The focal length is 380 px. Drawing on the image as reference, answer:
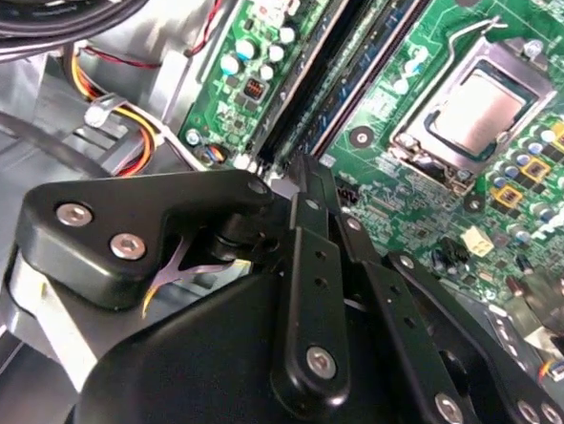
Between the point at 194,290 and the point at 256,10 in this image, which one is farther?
the point at 194,290

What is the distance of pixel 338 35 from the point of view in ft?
0.527

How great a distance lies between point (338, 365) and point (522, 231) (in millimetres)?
185

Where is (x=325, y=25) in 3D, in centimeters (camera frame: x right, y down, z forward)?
(1.8, -7.5, 14.9)

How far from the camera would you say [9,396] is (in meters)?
0.160

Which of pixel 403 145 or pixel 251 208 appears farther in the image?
pixel 403 145

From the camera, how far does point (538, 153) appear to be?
0.609 feet

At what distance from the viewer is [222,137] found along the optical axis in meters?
0.193

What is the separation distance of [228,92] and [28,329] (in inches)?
5.13

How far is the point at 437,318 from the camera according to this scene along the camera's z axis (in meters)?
0.106

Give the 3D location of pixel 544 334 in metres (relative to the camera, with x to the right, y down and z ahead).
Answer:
(0.149, 0.070, 0.215)

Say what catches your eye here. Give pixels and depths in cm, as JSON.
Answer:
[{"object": "processor socket", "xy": [478, 110], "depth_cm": 17.2}]

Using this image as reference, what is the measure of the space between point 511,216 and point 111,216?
0.208 metres

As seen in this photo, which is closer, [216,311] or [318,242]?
[216,311]

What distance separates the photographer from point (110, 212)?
0.080m

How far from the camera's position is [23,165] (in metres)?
0.127

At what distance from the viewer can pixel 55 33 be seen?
11.5cm

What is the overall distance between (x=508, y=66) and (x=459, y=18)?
30 millimetres
